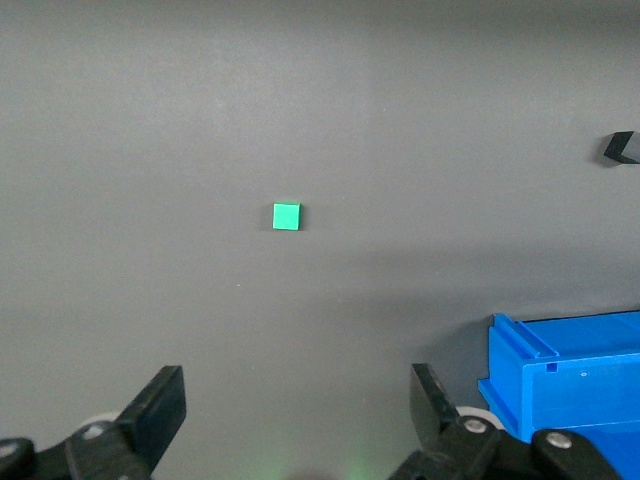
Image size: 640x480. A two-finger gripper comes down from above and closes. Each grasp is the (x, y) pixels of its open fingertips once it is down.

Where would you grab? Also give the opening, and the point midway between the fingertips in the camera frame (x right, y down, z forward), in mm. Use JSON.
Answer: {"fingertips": [[268, 212], [307, 215]], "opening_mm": 56, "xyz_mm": [-51, -45, 571]}

